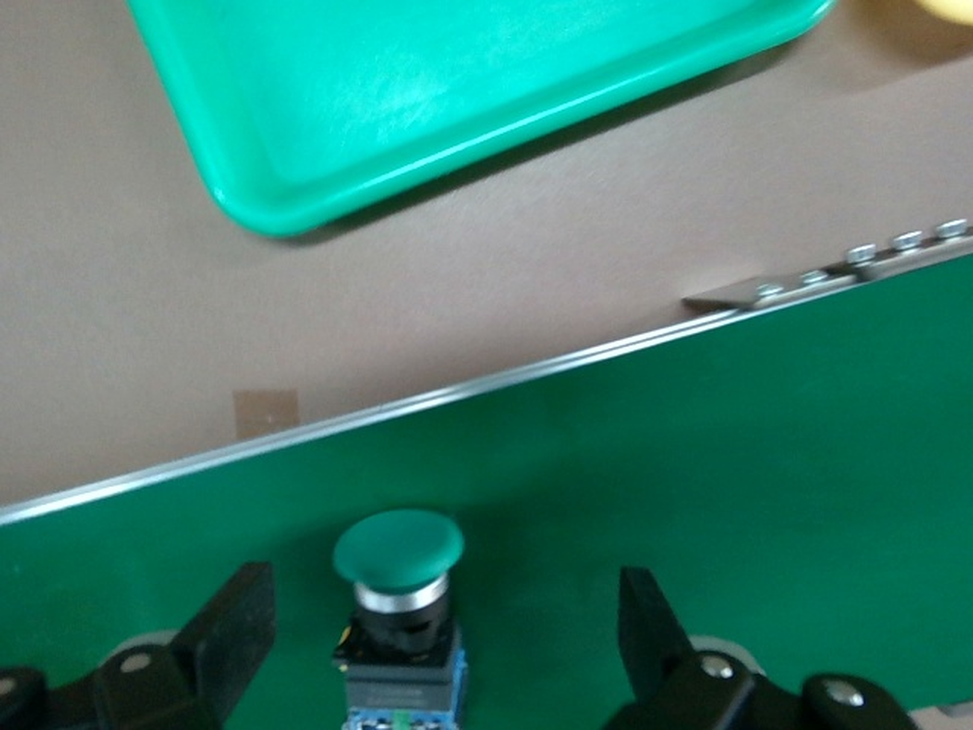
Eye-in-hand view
the green-capped button at (397, 551) distance from fingertips: 2.7 centimeters
TCP correction for the green tray at (320, 107): Left by 5.9 centimeters and up by 15.7 centimeters
approach-axis distance from the fingertips to the green tray at (320, 107): 9.8 centimeters
